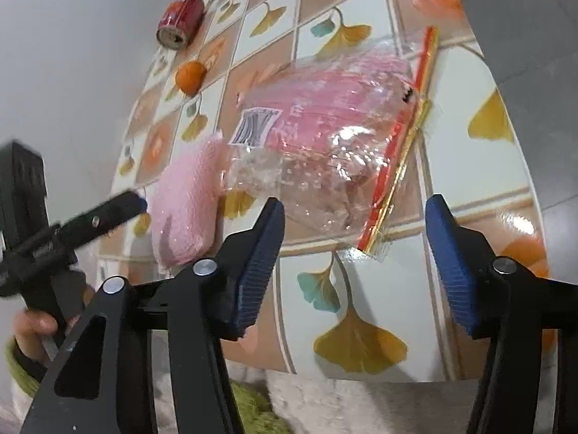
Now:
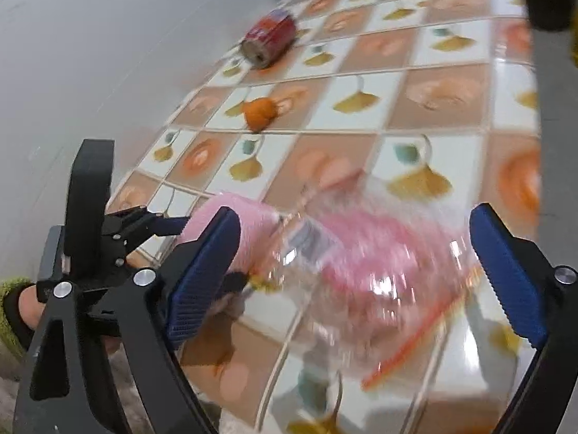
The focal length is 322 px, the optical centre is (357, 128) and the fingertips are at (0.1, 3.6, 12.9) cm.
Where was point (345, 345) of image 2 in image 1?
[324, 216]
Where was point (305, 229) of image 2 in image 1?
[245, 121]
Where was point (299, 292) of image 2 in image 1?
[256, 180]
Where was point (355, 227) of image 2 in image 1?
[288, 93]
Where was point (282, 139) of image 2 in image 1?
[216, 85]
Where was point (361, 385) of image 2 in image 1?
[359, 250]
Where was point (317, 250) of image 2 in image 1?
[259, 129]
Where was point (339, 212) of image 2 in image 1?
[270, 90]
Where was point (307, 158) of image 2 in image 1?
[241, 84]
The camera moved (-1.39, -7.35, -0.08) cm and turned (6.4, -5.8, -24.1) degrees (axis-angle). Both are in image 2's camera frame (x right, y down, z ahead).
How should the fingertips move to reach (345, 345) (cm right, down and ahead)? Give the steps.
In image 1: (324, 216)
Lens distortion: too large to triangulate
Depth ≈ 16.1 cm
Right of the camera ≈ -0.7 cm
Down from the camera ≈ 13.0 cm
From the fingertips = (right, down, depth) − fingertips = (-0.7, 13.0, 16.1) − (0.1, 3.6, 12.9) = (-0.8, 9.4, 3.2) cm
Between the fingers? no
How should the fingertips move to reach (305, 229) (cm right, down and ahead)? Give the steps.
In image 1: (245, 121)
Lens distortion: small
Corrected for the turn = (245, 121) rotated by (-6.4, 5.8, 24.1) degrees = (285, 119)
Parallax in y = 119 − 229 = -110 px
Pixels from centre = 119 − 128 = -9 px
Depth = (focal length × move down − pixels from centre × move ahead) / parallax = (322 × (-7.35) − (-9) × (-0.08)) / (-110) = (-2366.7 − 0.72) / (-110) = -2367.42 / (-110) = 21.5 cm
Right of the camera ≈ -3.6 cm
Down from the camera ≈ 7.0 cm
From the fingertips = (right, down, depth) − fingertips = (-3.6, 7.0, 21.5) − (0.1, 3.6, 12.9) = (-3.7, 3.4, 8.6) cm
Between the fingers? no
